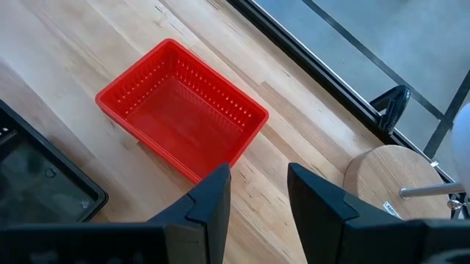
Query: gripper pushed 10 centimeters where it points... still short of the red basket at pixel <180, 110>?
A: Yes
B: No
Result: A: Yes
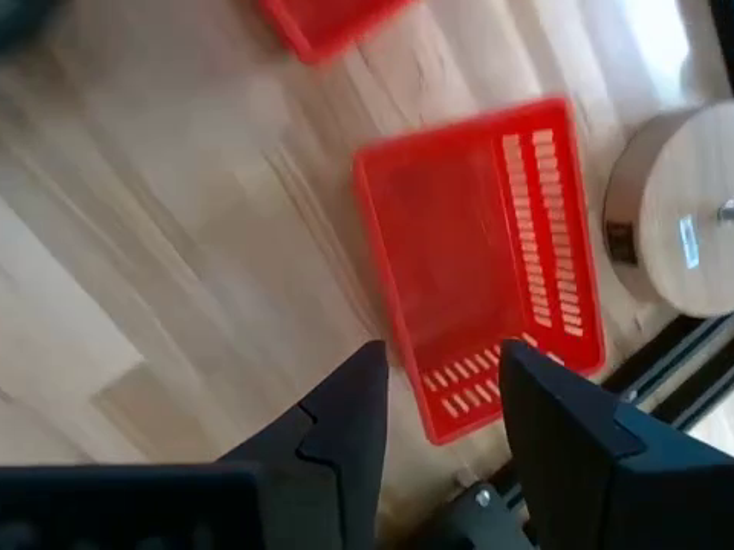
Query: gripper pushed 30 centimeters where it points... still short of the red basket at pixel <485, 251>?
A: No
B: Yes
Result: A: No
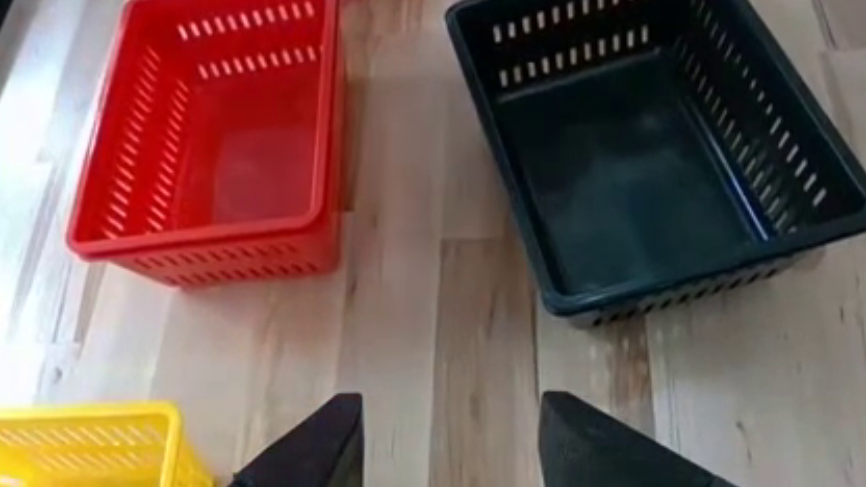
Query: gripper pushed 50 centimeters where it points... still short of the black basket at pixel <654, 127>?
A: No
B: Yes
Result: A: No
